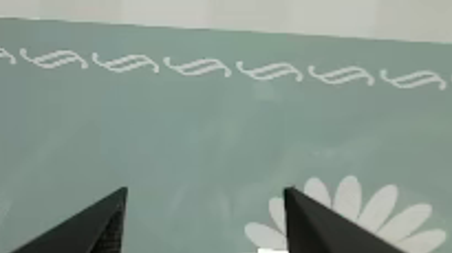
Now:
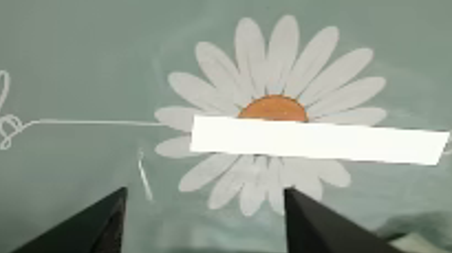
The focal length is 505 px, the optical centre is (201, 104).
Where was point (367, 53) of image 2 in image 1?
[426, 209]
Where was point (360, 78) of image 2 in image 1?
[424, 230]
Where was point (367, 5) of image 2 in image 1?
[424, 164]
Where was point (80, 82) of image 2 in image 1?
[163, 225]
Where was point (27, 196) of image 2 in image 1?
out of view
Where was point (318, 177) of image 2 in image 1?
out of view
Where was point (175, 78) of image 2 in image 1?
[248, 224]
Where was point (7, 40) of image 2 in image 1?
[106, 187]
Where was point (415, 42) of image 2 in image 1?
out of view
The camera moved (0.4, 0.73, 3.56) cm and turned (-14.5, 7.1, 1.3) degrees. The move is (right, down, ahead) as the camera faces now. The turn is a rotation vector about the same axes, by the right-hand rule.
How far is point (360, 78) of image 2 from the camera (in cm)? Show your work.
Same point in image 1: (424, 230)
Lens distortion: small
With the camera's turn undone = (424, 230) rotated by (14.5, -7.1, -1.3) degrees = (349, 93)
Shift in y = 93 - 78 = 15 px
Pixels from centre = 93 - 104 = -11 px
Depth = (focal length * move down - pixels from centre * move ahead) / shift = (505 * 0.73 - (-11) * 3.56) / 15 = (368.65 - (-39.16)) / 15 = 407.81 / 15 = 27.2 cm
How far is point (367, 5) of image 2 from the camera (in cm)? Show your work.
Same point in image 1: (424, 164)
Lens distortion: small
With the camera's turn undone = (424, 164) rotated by (14.5, -7.1, -1.3) degrees = (353, 31)
Shift in y = 31 - 5 = 26 px
Pixels from centre = 31 - 104 = -73 px
Depth = (focal length * move down - pixels from centre * move ahead) / shift = (505 * 0.73 - (-73) * 3.56) / 26 = (368.65 - (-259.88)) / 26 = 628.53 / 26 = 24.2 cm
